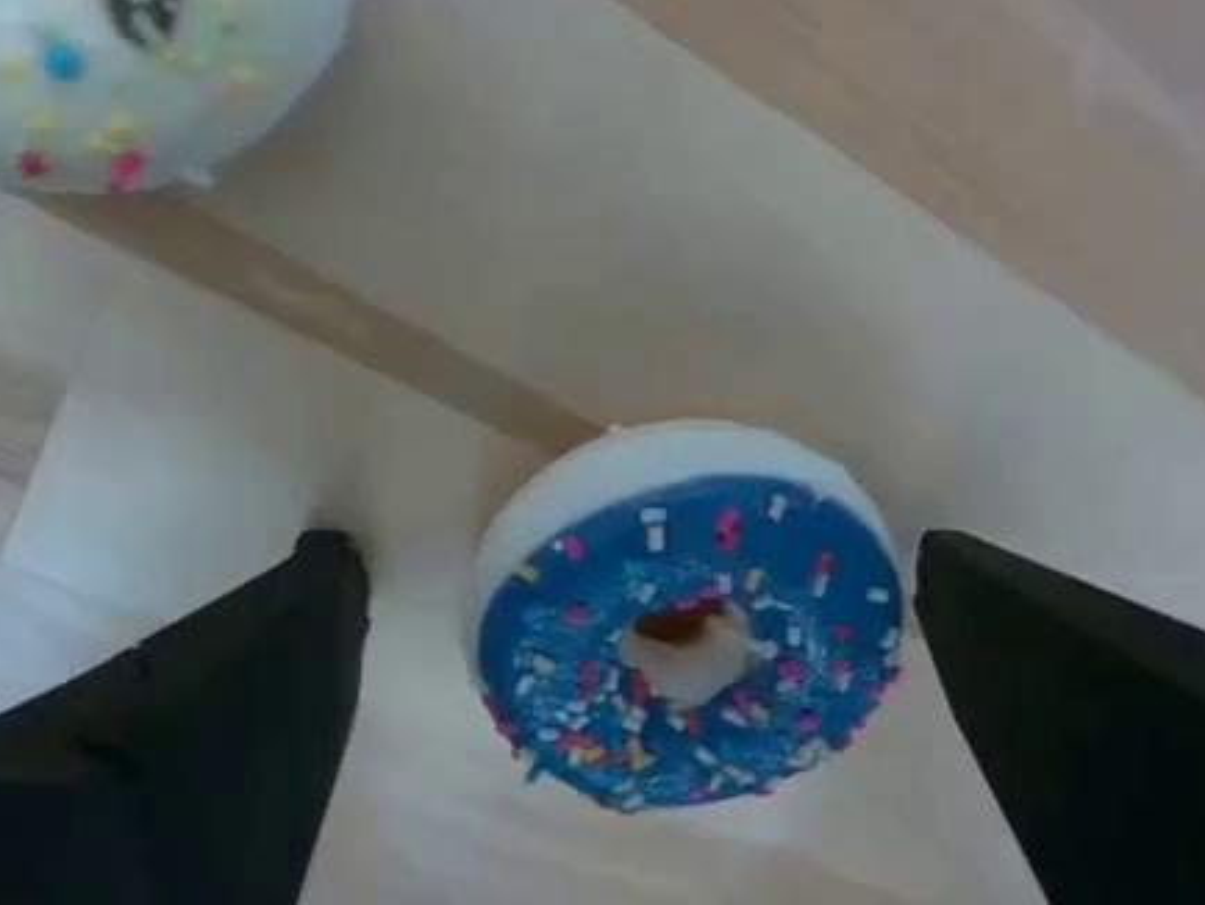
If the tiny cream donut at (76, 45) should be pushed away from the tiny blue donut at (695, 517), do the fingers go on its left or right side in the camera image?
right

To help a person at the camera spot the tiny blue donut at (695, 517), should I tell them it's right or left of the tiny cream donut at (76, 45)?
right

